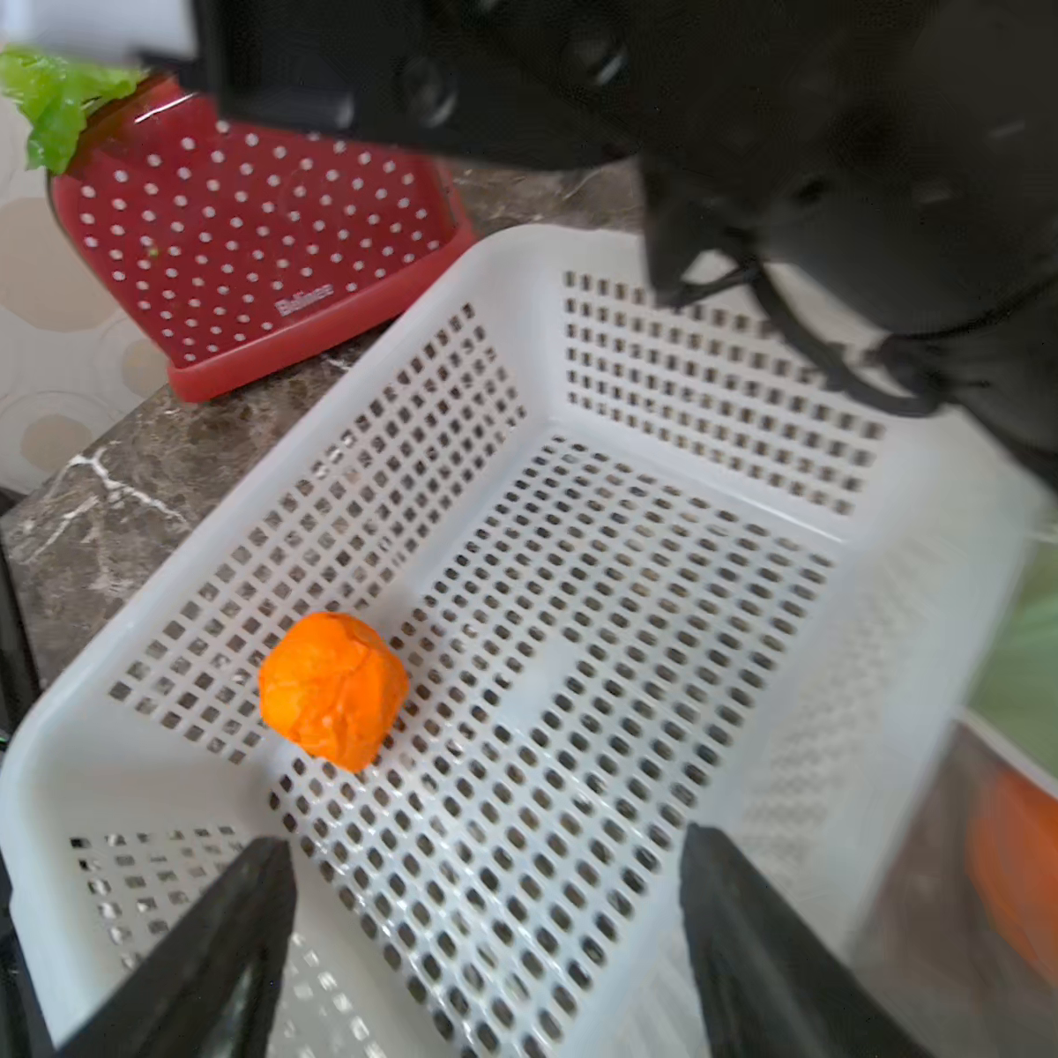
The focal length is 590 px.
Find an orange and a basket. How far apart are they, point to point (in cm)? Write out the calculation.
Orange: pixel (332, 677), depth ≈ 26.3 cm
Basket: pixel (679, 570), depth ≈ 30.3 cm
Difference across the image ≈ 17.2 cm
Depth difference = 30.3 - 26.3 = 4.0 cm
Total distance = √(difference across the image² + depth difference²) = √(17.2² + 4.0²) = 17.7 cm
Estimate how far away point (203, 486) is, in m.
0.456
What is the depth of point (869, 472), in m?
0.252
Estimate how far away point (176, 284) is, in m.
0.421
